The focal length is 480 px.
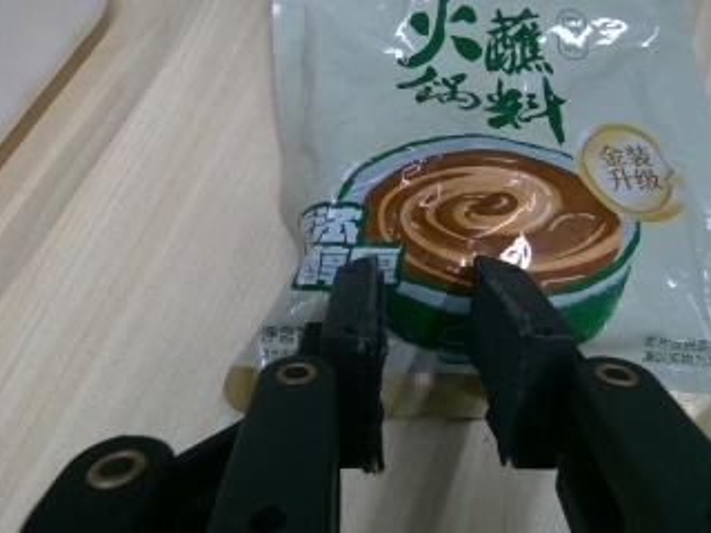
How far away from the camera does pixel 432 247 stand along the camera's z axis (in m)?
0.108

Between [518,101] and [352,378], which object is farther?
[518,101]

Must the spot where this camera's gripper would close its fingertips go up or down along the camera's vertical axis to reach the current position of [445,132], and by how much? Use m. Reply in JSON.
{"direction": "up", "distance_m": 0.042}

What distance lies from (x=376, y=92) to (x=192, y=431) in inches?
3.97

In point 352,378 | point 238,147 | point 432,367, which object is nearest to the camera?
point 352,378

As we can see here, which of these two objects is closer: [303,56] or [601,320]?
[601,320]

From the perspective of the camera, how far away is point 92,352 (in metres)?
0.134

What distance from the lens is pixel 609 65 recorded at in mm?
134

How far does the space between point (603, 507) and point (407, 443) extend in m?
0.058

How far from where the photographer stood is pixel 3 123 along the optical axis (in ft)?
0.508

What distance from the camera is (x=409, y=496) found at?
0.109 metres

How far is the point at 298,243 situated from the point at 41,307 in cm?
7.7

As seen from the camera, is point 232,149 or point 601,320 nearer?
point 601,320

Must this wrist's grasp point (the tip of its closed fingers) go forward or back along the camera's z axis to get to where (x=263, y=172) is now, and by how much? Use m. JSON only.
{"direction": "forward", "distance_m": 0.034}

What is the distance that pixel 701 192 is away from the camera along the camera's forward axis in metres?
0.115

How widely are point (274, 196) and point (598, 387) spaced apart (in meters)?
0.104

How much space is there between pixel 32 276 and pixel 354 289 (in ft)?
0.370

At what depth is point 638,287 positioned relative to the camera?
104mm

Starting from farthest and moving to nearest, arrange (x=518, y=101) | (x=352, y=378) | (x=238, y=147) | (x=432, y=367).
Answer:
(x=238, y=147), (x=518, y=101), (x=432, y=367), (x=352, y=378)

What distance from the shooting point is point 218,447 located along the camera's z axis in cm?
6.7

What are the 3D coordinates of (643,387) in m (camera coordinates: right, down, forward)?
(0.040, 0.017, 0.064)

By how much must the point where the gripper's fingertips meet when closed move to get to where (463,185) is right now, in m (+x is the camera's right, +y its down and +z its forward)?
(0.009, -0.027, 0.000)

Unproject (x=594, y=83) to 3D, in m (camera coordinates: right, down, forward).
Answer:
(0.067, -0.052, 0.131)

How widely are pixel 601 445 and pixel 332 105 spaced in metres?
0.105

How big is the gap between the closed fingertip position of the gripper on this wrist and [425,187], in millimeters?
26

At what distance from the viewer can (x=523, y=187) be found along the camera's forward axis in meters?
0.112

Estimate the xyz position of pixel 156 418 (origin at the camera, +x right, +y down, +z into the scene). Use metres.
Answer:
(-0.050, 0.038, 0.125)
